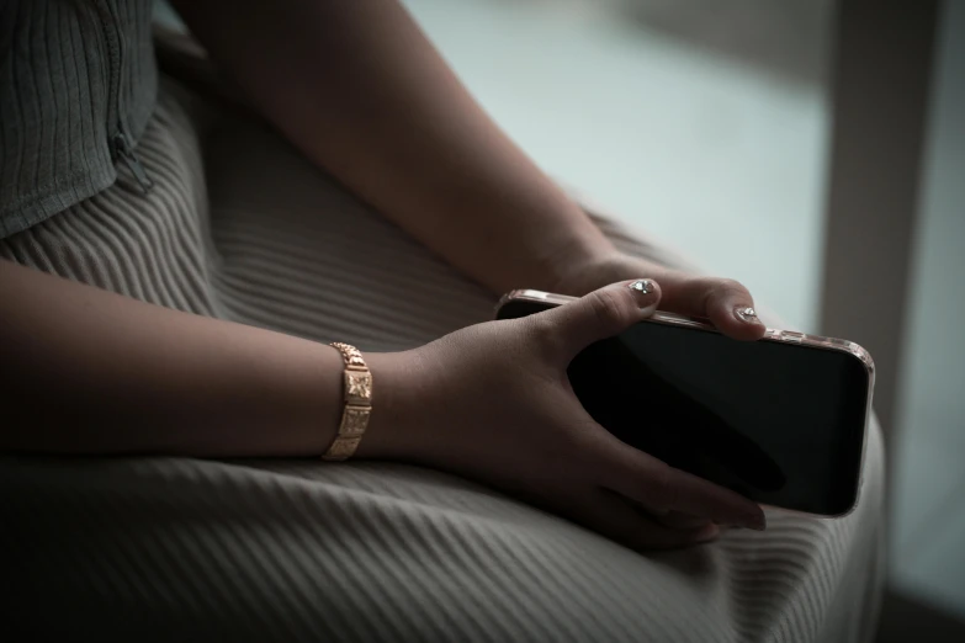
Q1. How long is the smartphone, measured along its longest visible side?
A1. 144 mm

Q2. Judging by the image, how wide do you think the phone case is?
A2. 65 mm

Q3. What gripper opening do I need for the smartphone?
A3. 59 mm

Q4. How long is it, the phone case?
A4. 135 mm

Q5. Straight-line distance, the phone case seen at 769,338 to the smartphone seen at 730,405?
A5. 30 mm

